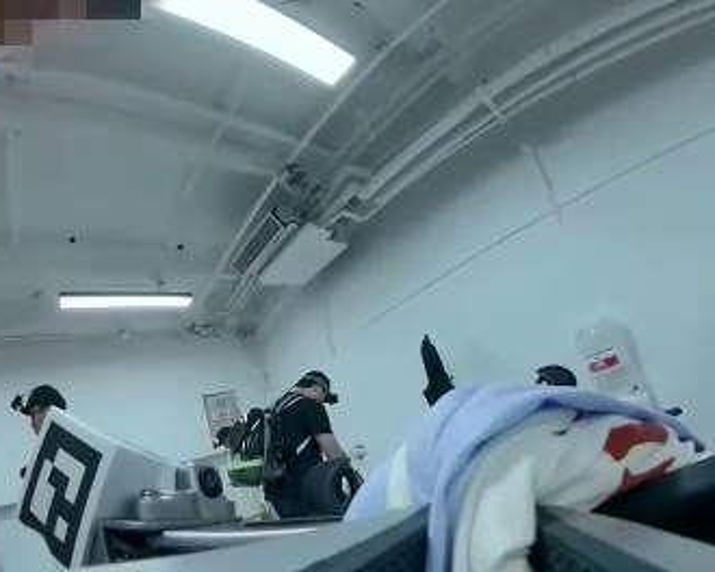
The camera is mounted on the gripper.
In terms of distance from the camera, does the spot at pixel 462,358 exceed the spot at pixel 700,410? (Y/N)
Y
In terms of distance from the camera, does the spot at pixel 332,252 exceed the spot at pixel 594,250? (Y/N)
Y
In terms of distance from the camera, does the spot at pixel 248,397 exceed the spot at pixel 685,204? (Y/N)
Y
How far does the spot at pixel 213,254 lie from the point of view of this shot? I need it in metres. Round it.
~3.5 meters
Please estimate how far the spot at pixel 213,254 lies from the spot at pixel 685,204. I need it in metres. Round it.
~3.9 meters
